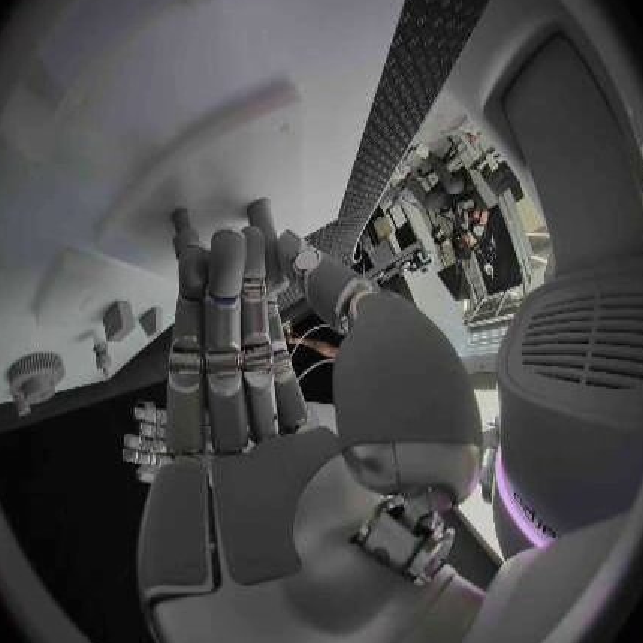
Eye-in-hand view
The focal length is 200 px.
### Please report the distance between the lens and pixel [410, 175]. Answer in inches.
roughly 81.0 in

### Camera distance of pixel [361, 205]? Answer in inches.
roughly 9.5 in

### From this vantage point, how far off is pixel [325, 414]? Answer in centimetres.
roughly 35.4 cm

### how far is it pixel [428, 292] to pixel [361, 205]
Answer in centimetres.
roughly 324.0 cm

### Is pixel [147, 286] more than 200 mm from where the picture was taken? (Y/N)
N

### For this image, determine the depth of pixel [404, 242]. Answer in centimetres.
roughly 145.0 cm

